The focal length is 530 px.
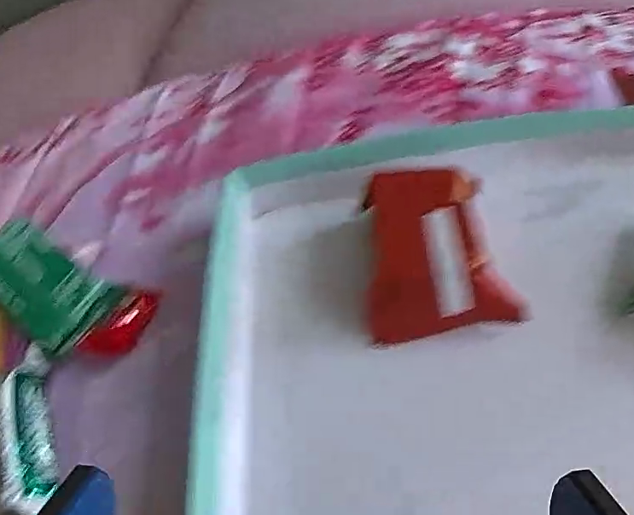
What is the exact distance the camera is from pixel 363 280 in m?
0.222

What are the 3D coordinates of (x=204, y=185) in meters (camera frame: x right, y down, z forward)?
(-0.065, -0.042, 0.297)

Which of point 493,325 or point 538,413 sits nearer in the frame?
point 538,413

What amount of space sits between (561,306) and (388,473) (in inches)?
3.70

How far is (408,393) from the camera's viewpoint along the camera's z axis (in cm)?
18.4

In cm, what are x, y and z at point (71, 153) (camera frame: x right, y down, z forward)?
(-19.0, -8.5, 37.2)

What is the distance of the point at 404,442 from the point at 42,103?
0.546m

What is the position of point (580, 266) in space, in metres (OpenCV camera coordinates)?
(0.110, 0.002, 0.200)

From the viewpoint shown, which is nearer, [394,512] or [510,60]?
[394,512]

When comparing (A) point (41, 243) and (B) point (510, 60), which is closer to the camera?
(A) point (41, 243)

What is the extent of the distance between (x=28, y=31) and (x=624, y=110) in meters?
0.920

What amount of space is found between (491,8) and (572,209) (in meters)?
0.251

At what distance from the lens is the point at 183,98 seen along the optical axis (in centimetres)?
38.6

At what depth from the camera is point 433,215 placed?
0.203m

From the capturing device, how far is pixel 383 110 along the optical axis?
0.303m

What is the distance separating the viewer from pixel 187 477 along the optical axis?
18.3 cm

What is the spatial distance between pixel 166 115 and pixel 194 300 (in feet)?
0.623

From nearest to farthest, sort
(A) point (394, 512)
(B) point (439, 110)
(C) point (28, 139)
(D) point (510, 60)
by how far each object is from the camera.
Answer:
(A) point (394, 512)
(B) point (439, 110)
(D) point (510, 60)
(C) point (28, 139)

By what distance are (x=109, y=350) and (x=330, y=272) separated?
106 millimetres

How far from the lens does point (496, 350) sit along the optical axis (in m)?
0.186

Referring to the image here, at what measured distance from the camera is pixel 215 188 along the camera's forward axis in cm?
29.3

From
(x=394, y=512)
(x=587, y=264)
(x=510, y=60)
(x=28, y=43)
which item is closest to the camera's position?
(x=394, y=512)

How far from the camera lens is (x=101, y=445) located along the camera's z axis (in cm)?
19.9
